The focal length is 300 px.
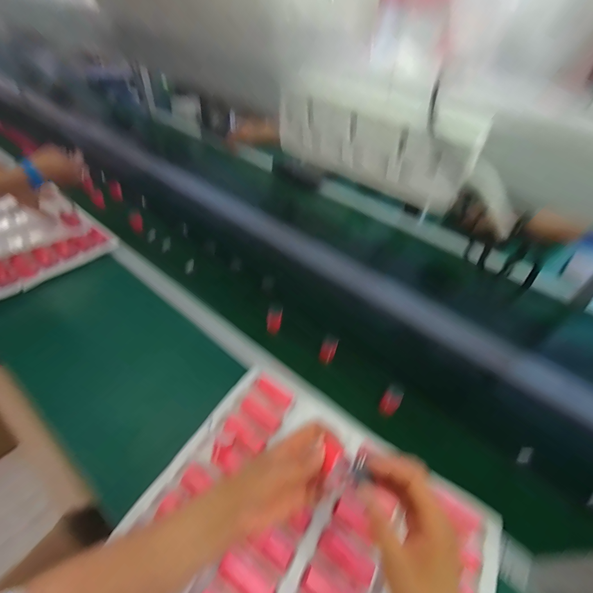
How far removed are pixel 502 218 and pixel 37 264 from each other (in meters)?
0.910

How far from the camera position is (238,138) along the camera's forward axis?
1.349 m

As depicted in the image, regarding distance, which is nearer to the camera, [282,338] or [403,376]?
[403,376]

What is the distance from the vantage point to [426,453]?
0.736 m

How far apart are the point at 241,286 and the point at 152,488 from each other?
547mm

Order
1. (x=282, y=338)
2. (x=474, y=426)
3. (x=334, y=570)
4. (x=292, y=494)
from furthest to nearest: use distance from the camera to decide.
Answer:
(x=282, y=338) > (x=474, y=426) > (x=334, y=570) > (x=292, y=494)

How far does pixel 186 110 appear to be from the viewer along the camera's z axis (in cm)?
146.3

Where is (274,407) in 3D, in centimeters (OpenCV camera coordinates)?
(-3.8, 18.7, 50.3)

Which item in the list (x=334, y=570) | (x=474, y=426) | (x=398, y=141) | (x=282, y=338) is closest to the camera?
(x=398, y=141)

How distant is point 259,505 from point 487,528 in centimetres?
35.7

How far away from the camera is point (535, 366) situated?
68.9 cm

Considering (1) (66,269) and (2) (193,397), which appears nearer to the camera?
(1) (66,269)

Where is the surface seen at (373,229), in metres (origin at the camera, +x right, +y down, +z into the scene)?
(0.344, -0.300, 1.337)

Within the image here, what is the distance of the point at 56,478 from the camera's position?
24.64 inches

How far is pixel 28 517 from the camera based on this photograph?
579 mm

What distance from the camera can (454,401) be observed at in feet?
2.517

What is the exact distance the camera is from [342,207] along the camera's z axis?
133.1cm

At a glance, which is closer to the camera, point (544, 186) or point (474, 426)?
point (544, 186)

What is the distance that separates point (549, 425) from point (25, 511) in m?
1.049

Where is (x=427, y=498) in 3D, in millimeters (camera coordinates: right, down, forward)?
(112, 173, 256)

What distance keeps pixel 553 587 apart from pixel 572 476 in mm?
227

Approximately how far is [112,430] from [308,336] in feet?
1.939

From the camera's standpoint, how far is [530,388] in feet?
2.213
